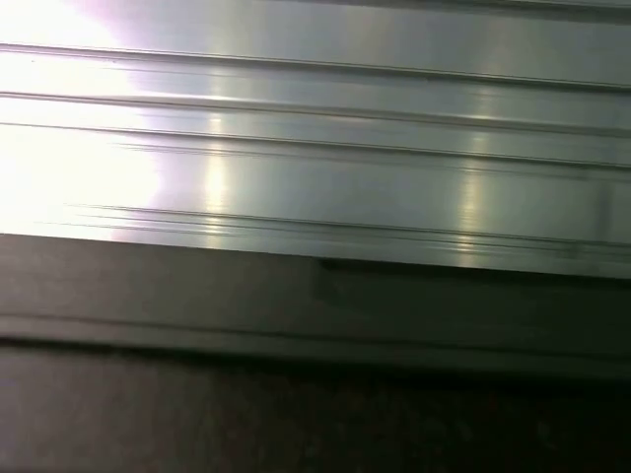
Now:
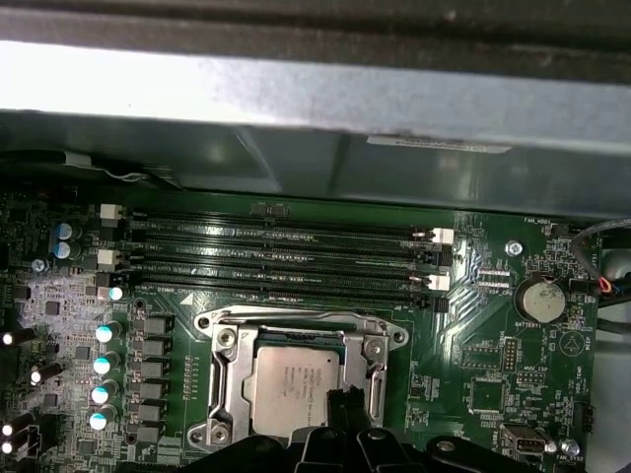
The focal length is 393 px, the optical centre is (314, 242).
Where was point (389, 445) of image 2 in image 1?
on the gripper
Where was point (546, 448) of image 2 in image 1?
out of view
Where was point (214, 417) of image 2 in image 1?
out of view
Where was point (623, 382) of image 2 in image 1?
out of view
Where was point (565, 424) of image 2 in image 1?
out of view
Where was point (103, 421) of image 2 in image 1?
out of view
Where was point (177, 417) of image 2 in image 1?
out of view
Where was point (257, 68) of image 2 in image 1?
out of view
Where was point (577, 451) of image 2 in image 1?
out of view
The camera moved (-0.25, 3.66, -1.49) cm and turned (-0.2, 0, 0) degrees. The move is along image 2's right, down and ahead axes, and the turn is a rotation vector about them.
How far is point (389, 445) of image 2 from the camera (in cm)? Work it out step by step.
In image 1: it moves with the camera, so can't triangulate
Depth ≈ 10.8 cm
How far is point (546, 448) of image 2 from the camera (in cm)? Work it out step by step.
In image 1: out of view, so can't triangulate
Depth ≈ 17.5 cm
